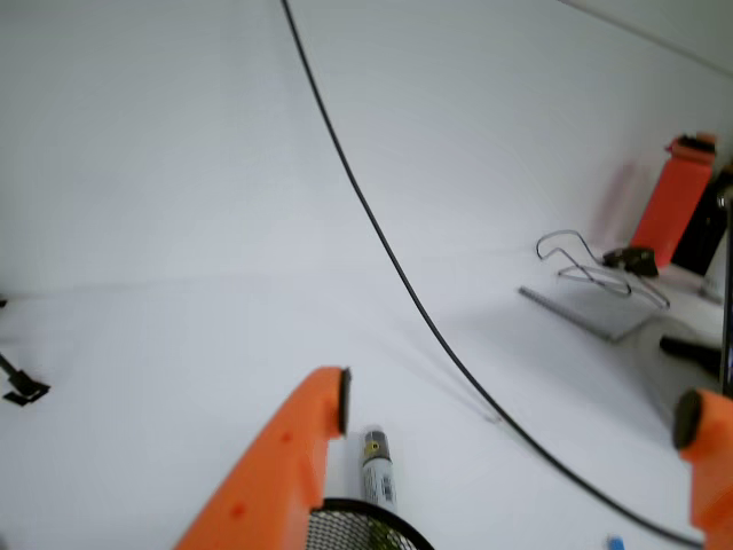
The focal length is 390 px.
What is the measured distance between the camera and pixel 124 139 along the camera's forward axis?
1.332 ft

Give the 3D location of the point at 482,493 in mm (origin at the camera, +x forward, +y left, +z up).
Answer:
(293, -77, -158)

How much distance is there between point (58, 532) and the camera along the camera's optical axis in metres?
0.22

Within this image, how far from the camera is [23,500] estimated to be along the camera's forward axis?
0.23m

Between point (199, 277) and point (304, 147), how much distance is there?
214mm

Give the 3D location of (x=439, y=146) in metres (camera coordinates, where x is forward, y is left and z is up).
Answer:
(0.578, -0.088, 0.201)

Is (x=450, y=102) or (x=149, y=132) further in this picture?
(x=450, y=102)

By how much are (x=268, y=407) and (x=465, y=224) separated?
1.511 feet

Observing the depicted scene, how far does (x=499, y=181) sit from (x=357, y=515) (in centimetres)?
60.1

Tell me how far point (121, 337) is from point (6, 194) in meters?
0.18

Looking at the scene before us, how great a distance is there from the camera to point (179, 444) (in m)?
0.29

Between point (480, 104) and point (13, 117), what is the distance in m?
0.55

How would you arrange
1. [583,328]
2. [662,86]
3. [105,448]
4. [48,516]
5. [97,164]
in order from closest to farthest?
[48,516] → [105,448] → [97,164] → [583,328] → [662,86]

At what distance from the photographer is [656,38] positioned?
26.87 inches

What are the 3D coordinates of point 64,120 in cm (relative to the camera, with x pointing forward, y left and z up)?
(37.6, 30.6, 15.7)

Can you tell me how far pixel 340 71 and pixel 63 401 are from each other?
17.13 inches

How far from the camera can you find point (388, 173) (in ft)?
1.84

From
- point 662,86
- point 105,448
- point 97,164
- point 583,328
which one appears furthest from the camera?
point 662,86

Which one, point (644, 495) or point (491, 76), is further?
point (491, 76)

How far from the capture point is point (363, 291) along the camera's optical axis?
543 mm

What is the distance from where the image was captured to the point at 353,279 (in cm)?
57.4

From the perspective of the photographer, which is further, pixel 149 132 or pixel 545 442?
pixel 149 132

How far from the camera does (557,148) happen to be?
68.9cm
